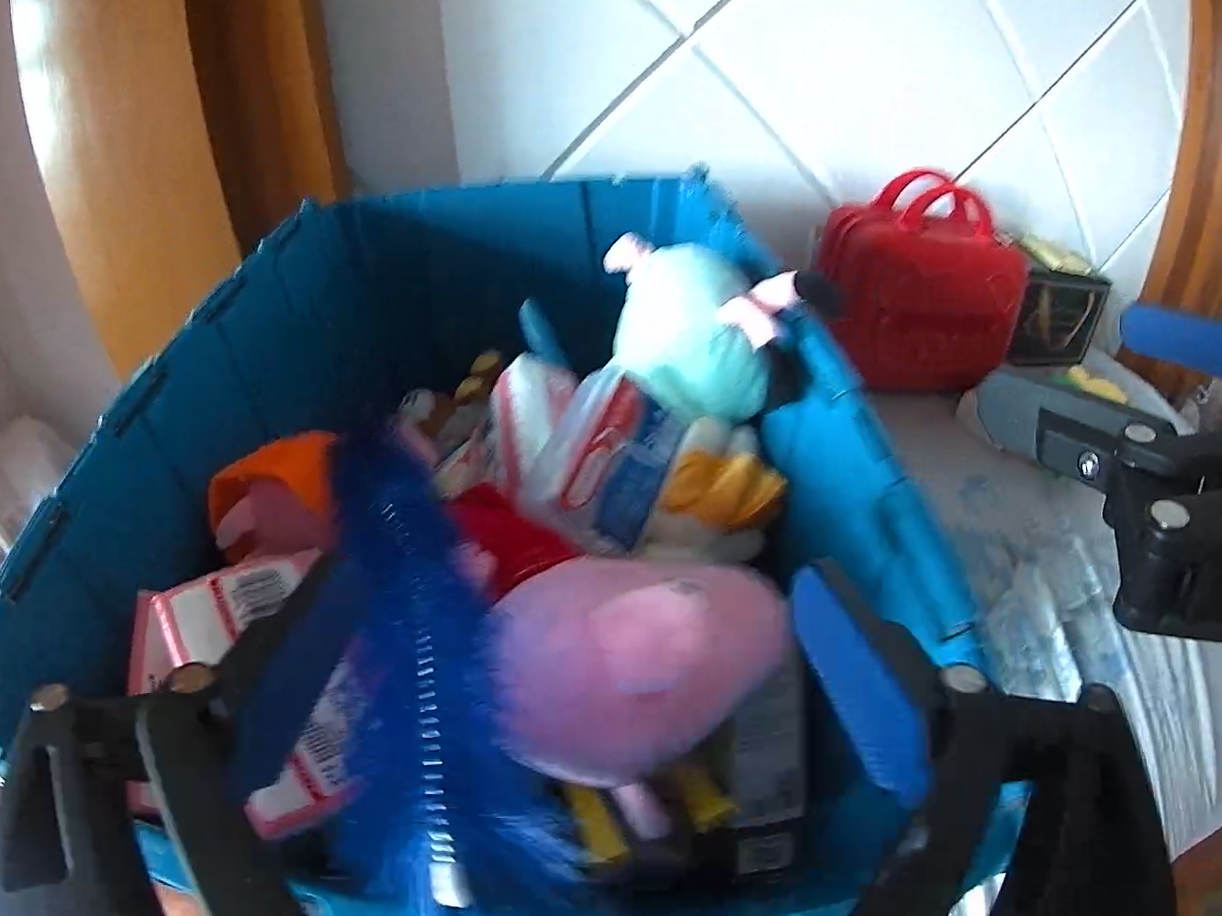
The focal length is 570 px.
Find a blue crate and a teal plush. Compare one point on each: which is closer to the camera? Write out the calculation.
Blue crate: pixel (362, 302), depth: about 56.7 cm
Teal plush: pixel (699, 364), depth: about 27.8 cm
Comparison: 27.8 < 56.7
Closer: teal plush
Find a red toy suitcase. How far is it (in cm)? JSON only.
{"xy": [933, 289], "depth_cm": 58.5}
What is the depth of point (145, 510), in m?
0.247
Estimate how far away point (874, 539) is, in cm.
19.7
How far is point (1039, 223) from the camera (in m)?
0.698
